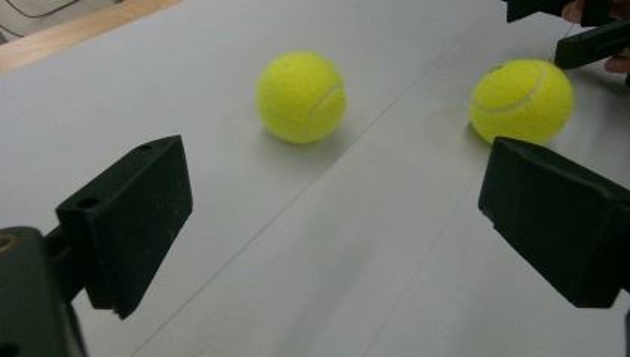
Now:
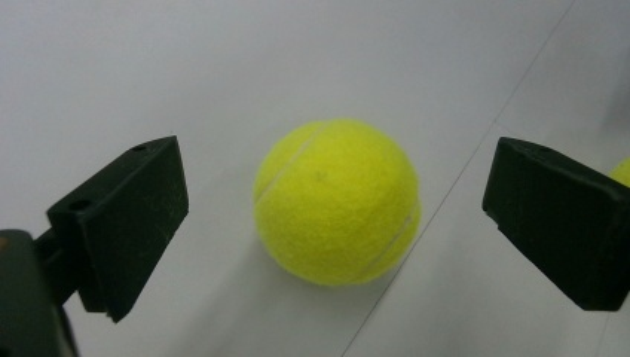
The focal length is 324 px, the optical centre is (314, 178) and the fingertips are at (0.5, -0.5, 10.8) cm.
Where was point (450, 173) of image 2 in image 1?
[382, 107]
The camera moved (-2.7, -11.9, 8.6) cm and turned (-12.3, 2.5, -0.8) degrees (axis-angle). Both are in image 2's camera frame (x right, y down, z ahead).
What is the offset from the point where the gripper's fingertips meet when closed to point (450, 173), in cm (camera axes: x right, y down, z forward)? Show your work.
Same point in image 1: (382, 107)
Lens distortion: small
Corrected for the turn = (382, 107) rotated by (12.3, -2.5, 0.8) degrees = (373, 31)
Shift in y = 31 - 173 = -142 px
Pixels from centre = 31 - 178 = -147 px
Depth = (focal length × move down - pixels from centre × move ahead) / shift = (324 × (-11.9) - (-147) × 8.6) / (-142) = (-3855.6 - (-1264.2)) / (-142) = -2591.4 / (-142) = 18.2 cm
Right of the camera = (x - centre x) × depth / focal length = (450 - 314) × 18.2 / 324 = 7.6 cm
Down from the camera = (y - centre y) × depth / focal length = (173 - 178) × 18.2 / 324 = -0.3 cm
From the fingertips = (right, down, depth) - fingertips = (7.6, -0.3, 18.2) - (0.5, -0.5, 10.8) = (7.1, 0.2, 7.4) cm
Between the fingers? no
